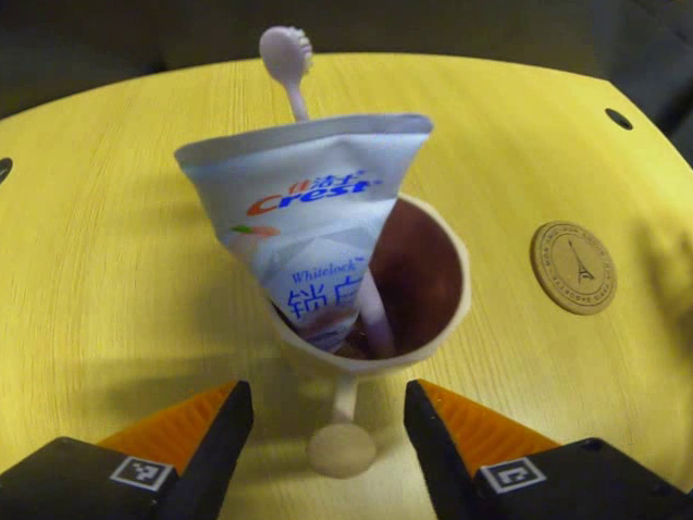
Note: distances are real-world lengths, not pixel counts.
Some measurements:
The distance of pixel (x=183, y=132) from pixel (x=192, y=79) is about 3.8 inches.
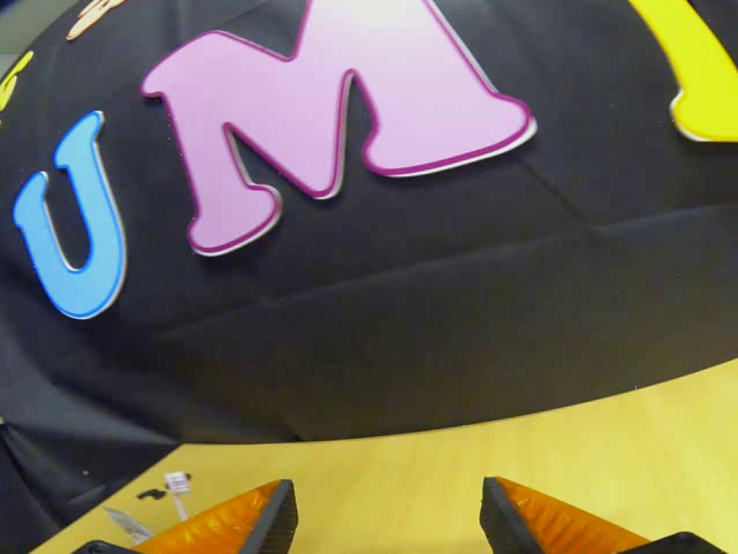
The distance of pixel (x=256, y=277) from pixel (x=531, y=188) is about 11.3 inches.
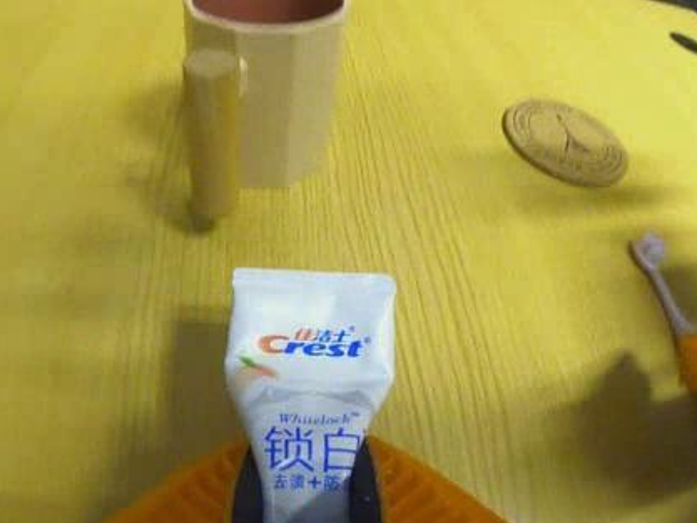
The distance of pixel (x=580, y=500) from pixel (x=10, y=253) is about 10.6 inches.
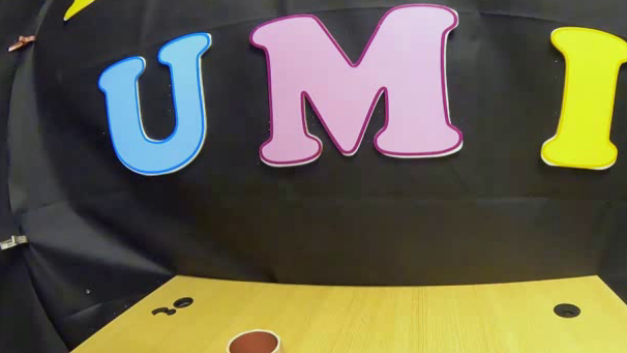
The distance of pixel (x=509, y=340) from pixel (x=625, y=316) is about 10.1 inches.
